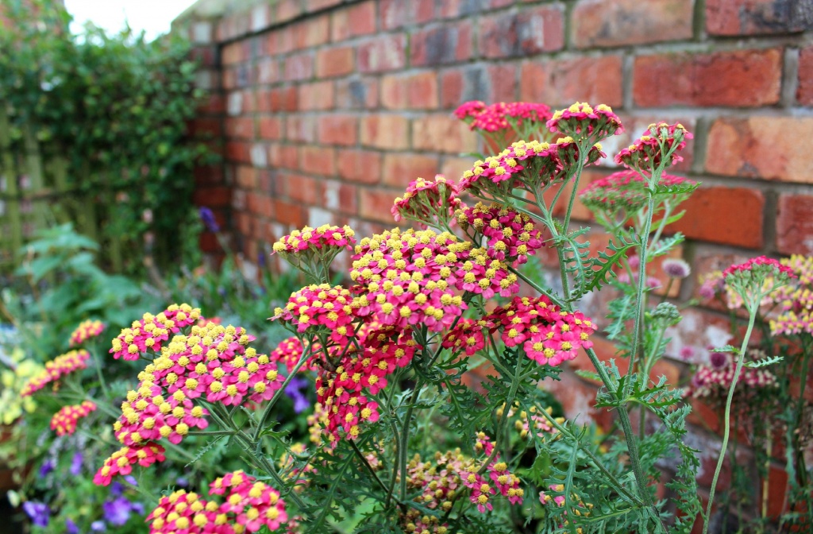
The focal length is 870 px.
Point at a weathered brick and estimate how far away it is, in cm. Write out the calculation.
Position in the image: (709, 79)
Edge pixels: (633, 82), (780, 75)
Span in the image = sqrt((780 - 633)**2 + (82 - 75)**2) = 147 px
Real span ~ 18.9 cm
Distance = focal length * real span / span in the image = 870 * 18.9 / 147 = 111.9 cm
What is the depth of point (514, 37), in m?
1.409
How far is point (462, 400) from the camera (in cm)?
76.5
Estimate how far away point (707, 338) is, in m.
1.160
